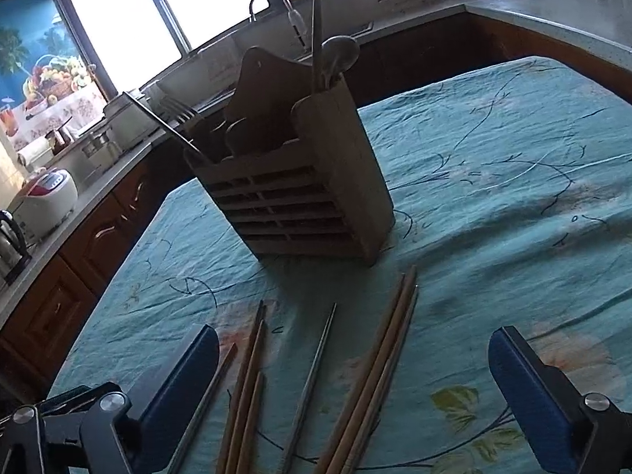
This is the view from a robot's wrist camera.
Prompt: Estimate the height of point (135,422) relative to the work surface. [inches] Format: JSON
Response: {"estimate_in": 5.3}

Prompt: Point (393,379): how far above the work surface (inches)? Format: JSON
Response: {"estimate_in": 0.0}

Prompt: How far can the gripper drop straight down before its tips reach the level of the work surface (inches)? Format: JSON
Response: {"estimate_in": 3.4}

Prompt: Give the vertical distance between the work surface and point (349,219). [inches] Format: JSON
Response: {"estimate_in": 1.7}

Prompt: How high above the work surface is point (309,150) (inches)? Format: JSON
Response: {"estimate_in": 4.1}

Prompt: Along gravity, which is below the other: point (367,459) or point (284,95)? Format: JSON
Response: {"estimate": "point (367,459)"}

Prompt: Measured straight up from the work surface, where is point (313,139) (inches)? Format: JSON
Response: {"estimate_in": 4.3}

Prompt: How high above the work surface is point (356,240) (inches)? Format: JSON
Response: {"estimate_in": 0.9}

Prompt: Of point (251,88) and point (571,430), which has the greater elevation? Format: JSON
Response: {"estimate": "point (251,88)"}

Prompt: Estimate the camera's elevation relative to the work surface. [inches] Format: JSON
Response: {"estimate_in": 7.2}

